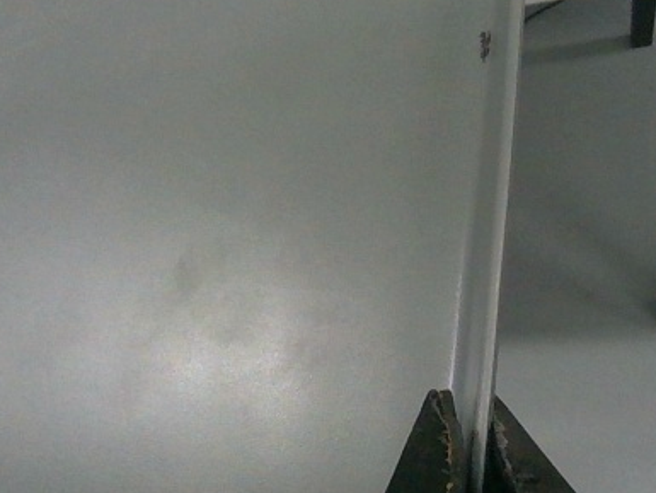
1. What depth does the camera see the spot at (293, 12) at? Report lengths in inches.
About 6.2 in.
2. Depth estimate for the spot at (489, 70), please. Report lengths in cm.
About 12.4 cm.
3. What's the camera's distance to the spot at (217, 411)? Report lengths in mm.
About 123 mm.
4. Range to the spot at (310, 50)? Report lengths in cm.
About 15.0 cm.
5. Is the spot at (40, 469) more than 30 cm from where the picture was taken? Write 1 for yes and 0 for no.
0
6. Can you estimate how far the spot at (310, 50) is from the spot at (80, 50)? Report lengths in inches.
About 2.6 in.
